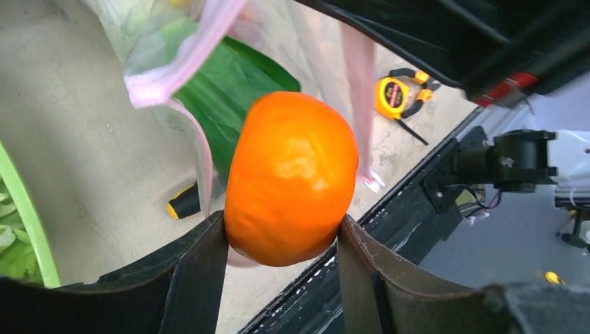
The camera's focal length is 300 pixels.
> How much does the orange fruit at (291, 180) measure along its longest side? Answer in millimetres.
Measured along its longest side, the orange fruit at (291, 180) is about 75 millimetres.
